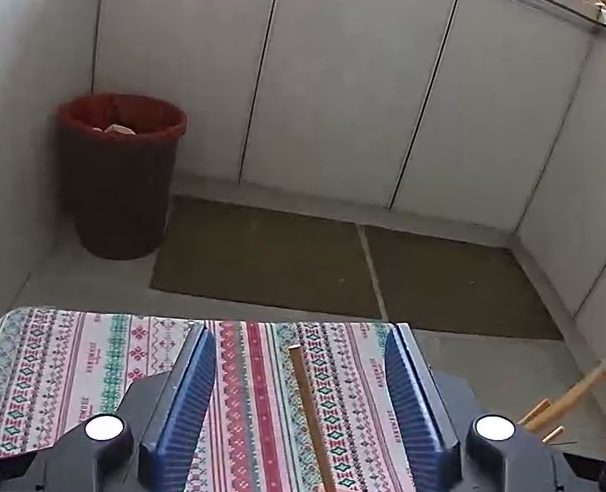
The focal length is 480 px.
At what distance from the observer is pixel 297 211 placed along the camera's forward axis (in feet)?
4.203

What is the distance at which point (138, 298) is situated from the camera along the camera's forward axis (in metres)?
0.923

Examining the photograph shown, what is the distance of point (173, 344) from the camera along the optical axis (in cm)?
49.6

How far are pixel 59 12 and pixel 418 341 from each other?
0.995m

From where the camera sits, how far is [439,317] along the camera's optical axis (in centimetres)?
108.2

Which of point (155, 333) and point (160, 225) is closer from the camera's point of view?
point (155, 333)

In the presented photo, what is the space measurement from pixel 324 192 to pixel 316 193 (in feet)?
0.068

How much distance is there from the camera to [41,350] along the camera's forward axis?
446mm

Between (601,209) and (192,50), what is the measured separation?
3.361 feet

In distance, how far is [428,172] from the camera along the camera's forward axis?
122.7 cm

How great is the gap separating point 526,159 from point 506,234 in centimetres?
25.1

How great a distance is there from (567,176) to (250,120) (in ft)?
2.726

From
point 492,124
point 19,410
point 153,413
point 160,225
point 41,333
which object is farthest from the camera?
point 492,124

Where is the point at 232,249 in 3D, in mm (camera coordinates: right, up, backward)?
(-164, -10, -1121)

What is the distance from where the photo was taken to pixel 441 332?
3.408 ft

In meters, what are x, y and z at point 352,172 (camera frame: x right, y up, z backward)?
(0.126, 0.187, -1.219)

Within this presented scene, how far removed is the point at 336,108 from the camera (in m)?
1.111

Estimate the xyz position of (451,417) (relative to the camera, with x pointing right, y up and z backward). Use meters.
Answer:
(0.029, -0.034, -0.088)

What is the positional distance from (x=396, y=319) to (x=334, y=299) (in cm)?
14.5

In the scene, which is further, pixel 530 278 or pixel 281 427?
pixel 530 278

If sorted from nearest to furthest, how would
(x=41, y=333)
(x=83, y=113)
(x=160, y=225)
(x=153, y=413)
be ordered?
(x=153, y=413), (x=41, y=333), (x=83, y=113), (x=160, y=225)

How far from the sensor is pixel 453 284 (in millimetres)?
1204

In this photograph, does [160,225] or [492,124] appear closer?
[160,225]
